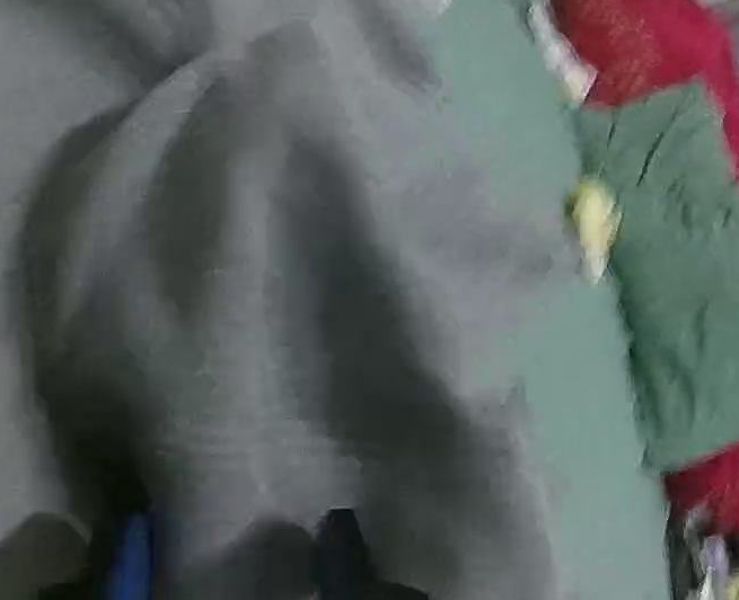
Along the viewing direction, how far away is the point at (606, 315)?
76.7 centimeters
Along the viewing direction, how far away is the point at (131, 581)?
9.1 centimeters
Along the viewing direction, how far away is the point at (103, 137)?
13.8 centimeters
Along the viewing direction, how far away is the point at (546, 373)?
41.5 centimeters
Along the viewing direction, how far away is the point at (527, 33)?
92.9 centimeters
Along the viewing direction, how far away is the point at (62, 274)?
11.5 centimeters
